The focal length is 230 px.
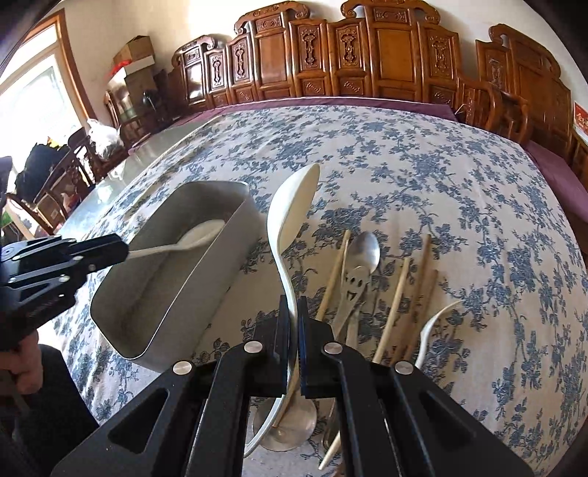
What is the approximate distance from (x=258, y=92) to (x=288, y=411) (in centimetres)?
153.9

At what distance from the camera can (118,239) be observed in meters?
0.15

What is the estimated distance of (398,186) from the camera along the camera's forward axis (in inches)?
10.55

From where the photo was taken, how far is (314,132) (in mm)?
419

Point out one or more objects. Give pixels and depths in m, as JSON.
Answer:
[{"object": "blue-flowered tablecloth", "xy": [423, 176], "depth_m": 0.273}, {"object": "large white ladle spoon", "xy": [290, 209], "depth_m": 0.128}, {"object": "tray", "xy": [206, 283], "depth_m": 0.180}, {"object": "slotted metal spoon", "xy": [362, 257], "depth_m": 0.198}, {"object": "thin white utensil", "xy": [425, 335], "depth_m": 0.149}, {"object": "metal ladle bowl", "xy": [290, 426], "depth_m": 0.126}]

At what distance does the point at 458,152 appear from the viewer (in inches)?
12.16

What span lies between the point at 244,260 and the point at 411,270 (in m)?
0.17

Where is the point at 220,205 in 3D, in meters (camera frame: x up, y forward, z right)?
(0.054, 0.276, -0.092)

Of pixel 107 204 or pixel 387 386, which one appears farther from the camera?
pixel 107 204

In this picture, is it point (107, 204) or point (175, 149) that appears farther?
point (175, 149)

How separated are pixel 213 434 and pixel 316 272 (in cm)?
17.7

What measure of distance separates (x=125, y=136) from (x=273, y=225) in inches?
75.27

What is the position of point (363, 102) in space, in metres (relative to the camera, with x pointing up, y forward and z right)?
(0.679, 0.862, 0.331)

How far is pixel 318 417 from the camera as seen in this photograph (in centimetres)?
12.9

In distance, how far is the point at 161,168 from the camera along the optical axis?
1.539ft

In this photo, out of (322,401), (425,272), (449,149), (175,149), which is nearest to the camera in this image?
(322,401)

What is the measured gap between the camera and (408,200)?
9.84 inches

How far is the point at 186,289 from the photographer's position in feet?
0.52
